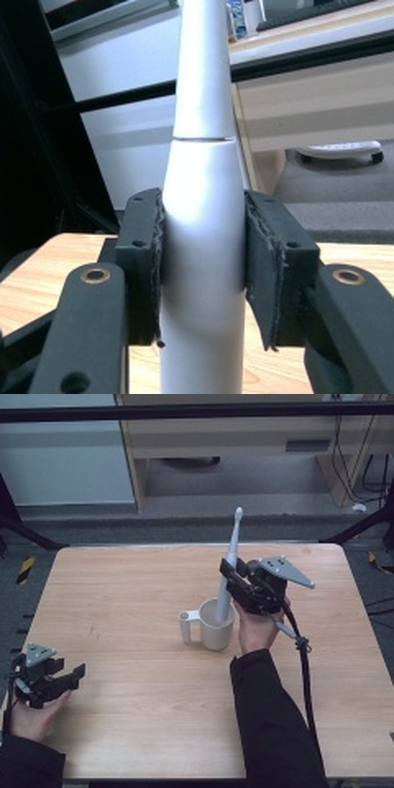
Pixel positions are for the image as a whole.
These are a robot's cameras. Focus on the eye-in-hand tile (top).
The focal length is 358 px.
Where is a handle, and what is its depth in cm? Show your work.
Pixel: (203, 247)
Endpoints: (163, 197), (243, 197)
Size in pixels = 243 - 163 = 80 px
True size ≈ 2.1 cm
Depth = focal length · true size / size in pixels = 358 · 2.1 / 80 = 9.4 cm
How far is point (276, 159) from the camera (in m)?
1.71
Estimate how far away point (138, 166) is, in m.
1.67
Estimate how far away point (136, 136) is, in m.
1.59
